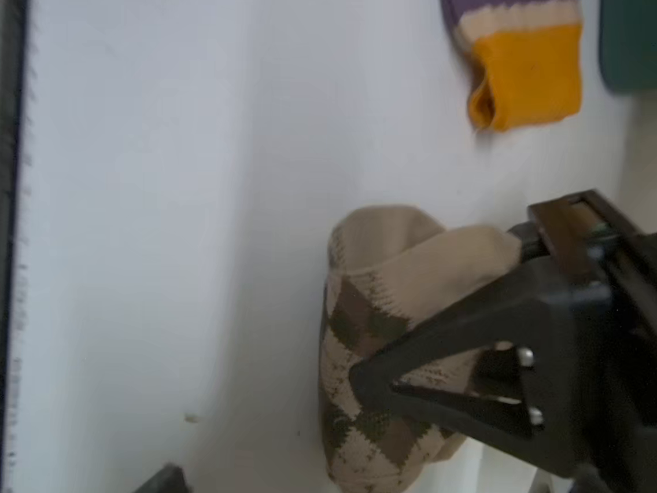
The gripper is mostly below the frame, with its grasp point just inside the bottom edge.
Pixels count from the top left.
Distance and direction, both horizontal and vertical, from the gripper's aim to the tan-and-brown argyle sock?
Right: 0.003 m; up: 0.028 m
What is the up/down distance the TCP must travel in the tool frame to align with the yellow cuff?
Up: 0.074 m
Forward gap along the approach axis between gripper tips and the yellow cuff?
0.143 m
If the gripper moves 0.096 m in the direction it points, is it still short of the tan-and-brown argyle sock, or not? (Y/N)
N
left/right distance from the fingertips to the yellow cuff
Right: 0.076 m
